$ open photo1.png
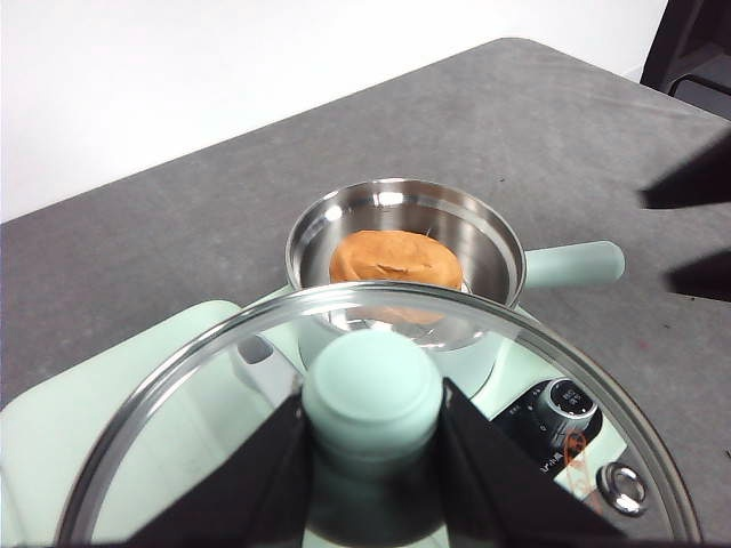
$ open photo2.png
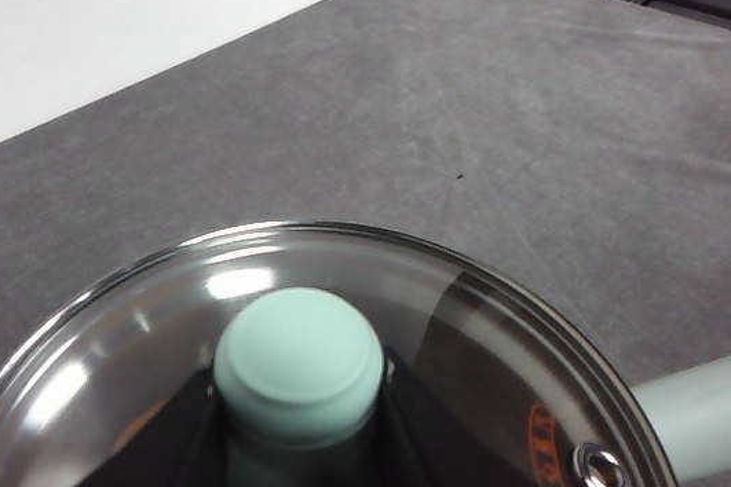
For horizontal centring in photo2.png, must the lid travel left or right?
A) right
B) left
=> B
